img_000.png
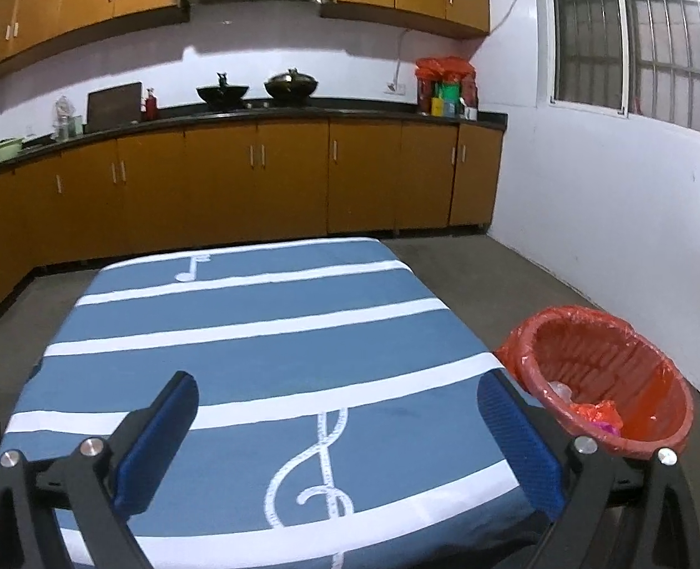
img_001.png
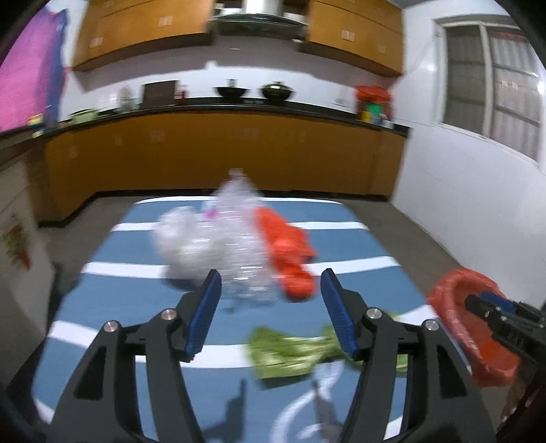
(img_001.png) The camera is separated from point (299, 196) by 1.9 metres.
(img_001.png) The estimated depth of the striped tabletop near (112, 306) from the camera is 0.2 metres.
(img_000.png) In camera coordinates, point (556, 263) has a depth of 1.7 metres.
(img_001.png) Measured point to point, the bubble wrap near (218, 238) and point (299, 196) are 1.7 metres apart.
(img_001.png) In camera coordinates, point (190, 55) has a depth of 1.5 metres.
